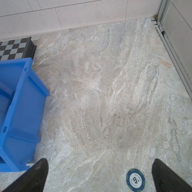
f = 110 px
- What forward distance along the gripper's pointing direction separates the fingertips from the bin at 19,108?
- 15.3 centimetres
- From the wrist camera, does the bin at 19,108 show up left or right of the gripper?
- Left
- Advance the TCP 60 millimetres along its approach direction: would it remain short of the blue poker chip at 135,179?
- Yes
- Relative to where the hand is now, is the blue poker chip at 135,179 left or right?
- Right
